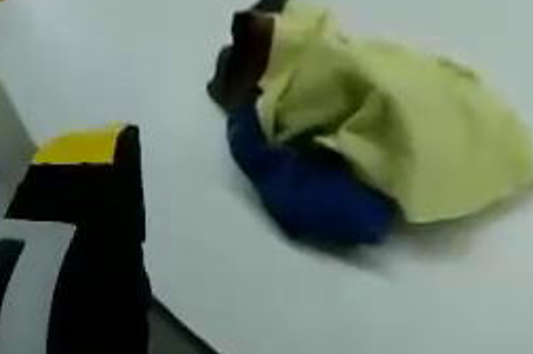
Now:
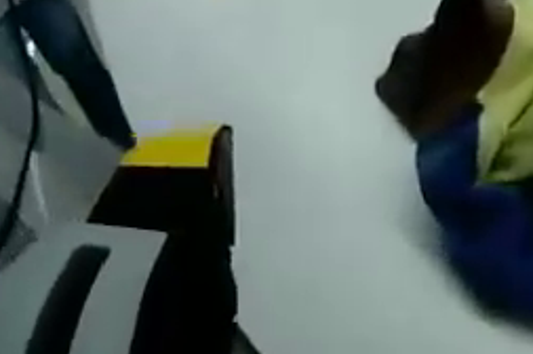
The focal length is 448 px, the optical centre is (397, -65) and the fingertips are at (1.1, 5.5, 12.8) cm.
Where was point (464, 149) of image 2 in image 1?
[251, 121]
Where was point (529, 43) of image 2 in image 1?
[293, 41]
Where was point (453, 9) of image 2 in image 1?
[238, 24]
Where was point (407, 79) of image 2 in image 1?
[222, 79]
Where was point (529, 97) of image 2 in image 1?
[289, 80]
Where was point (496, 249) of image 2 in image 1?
[280, 189]
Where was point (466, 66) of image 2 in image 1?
[245, 63]
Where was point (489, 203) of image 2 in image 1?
[275, 158]
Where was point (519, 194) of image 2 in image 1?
[295, 150]
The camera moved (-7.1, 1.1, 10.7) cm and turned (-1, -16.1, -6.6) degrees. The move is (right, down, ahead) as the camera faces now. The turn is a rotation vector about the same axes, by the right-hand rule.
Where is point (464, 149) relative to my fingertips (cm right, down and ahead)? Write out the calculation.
Match in image 1: (251, 121)
Lens distortion: too large to triangulate
Depth by eye ~ 21.6 cm
Right of the camera ~ 3.6 cm
Down from the camera ~ 11.4 cm
Offset = (right, down, depth) - fingertips = (3.6, 11.4, 21.6) - (1.1, 5.5, 12.8) = (2.5, 5.9, 8.8) cm
Would closing now pinch that exact spot? no
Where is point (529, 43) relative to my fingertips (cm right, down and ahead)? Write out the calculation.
Match in image 1: (293, 41)
Lens distortion: too large to triangulate
Depth by eye ~ 23.7 cm
Right of the camera ~ 7.4 cm
Down from the camera ~ 6.0 cm
Offset = (right, down, depth) - fingertips = (7.4, 6.0, 23.7) - (1.1, 5.5, 12.8) = (6.3, 0.5, 10.9) cm
Would closing now pinch that exact spot? no
